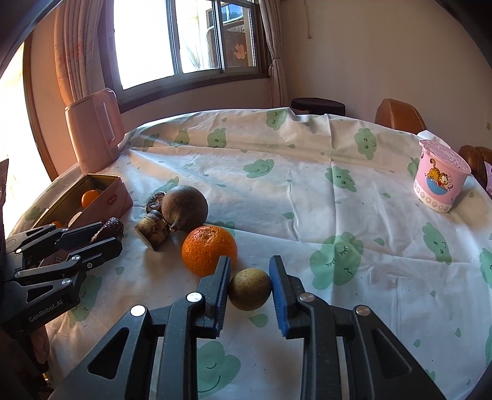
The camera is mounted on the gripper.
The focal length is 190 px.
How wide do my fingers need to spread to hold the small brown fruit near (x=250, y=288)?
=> 0.024 m
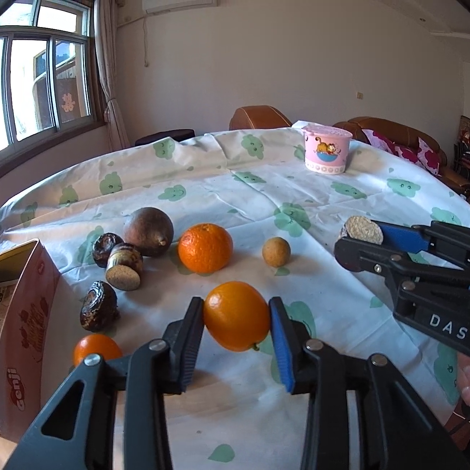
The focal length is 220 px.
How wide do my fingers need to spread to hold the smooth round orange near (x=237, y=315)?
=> 0.033 m
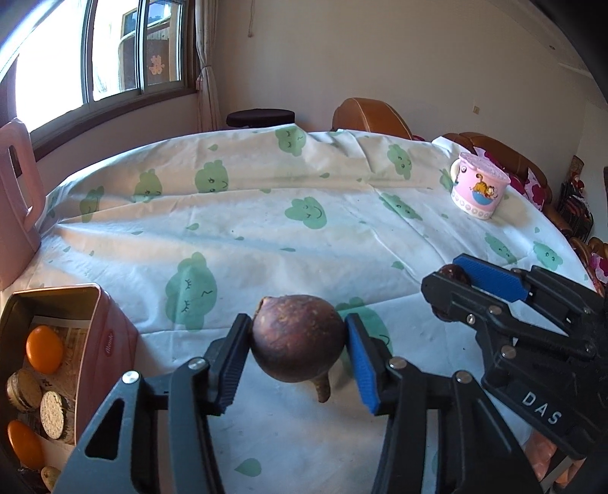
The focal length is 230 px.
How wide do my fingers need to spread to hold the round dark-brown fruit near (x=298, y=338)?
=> 0.043 m
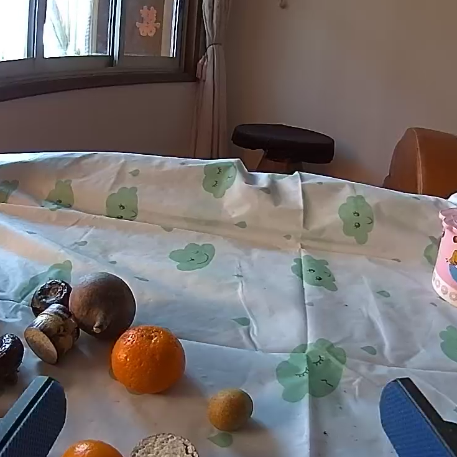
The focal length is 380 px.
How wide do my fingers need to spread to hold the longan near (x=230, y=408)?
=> 0.026 m
